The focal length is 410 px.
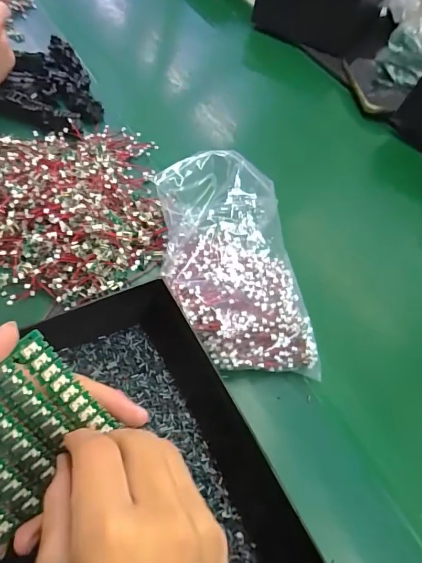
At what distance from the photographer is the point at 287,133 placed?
82.3 centimetres

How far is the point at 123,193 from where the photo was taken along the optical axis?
46.5cm

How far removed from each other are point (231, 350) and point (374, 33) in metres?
0.86

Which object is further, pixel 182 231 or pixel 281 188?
pixel 281 188

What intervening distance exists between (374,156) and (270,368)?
50.4 centimetres

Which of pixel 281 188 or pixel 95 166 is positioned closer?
pixel 95 166

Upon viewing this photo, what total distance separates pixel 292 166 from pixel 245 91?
19.4 centimetres

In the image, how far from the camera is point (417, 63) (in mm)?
767

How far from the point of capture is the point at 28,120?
0.54 metres

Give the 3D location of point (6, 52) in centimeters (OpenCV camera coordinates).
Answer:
(-26.2, -28.7, 51.5)

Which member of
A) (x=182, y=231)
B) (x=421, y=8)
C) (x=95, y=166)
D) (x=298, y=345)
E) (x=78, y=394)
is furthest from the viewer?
(x=421, y=8)

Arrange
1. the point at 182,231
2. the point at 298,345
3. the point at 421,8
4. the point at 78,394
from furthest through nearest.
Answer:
the point at 421,8 → the point at 182,231 → the point at 298,345 → the point at 78,394

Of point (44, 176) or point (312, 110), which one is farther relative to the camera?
point (312, 110)

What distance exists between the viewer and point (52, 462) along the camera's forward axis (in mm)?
205

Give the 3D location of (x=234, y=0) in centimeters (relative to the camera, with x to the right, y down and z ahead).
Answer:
(4.1, -56.7, 88.9)

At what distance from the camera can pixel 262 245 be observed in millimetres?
391

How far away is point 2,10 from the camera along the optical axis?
510 mm

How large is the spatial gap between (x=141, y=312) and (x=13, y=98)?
15.49 inches

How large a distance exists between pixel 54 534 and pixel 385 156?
2.394ft

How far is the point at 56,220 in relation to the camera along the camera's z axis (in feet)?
1.34

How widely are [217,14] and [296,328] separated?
2.574 feet

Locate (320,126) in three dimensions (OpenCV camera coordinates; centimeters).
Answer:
(18.9, -27.3, 78.3)

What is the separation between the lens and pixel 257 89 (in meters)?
0.85
